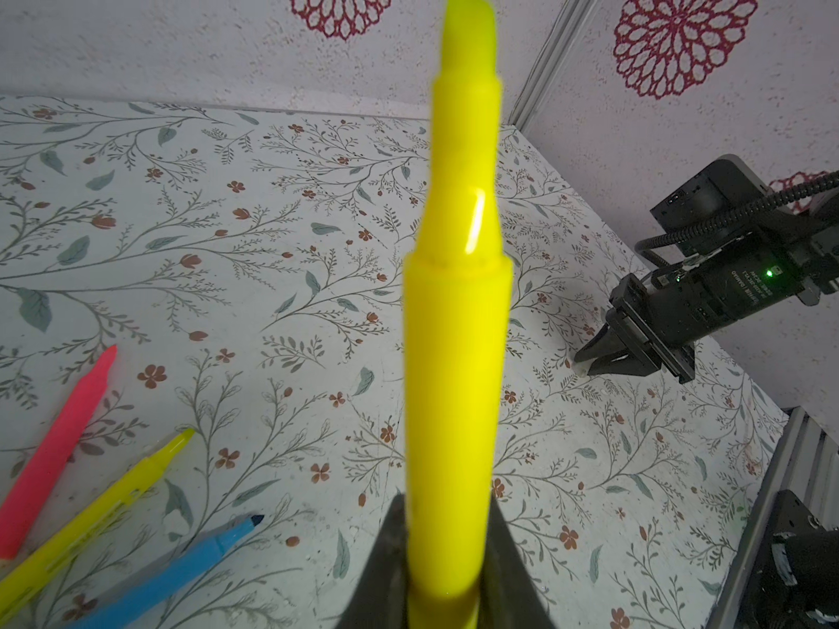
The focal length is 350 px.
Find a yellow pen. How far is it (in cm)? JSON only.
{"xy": [456, 273], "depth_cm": 4.6}
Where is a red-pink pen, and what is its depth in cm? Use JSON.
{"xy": [86, 396], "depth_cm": 22.4}
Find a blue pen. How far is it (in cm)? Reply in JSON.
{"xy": [135, 608], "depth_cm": 18.5}
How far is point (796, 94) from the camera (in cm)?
49.8
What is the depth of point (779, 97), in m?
0.513
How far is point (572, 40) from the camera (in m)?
0.698
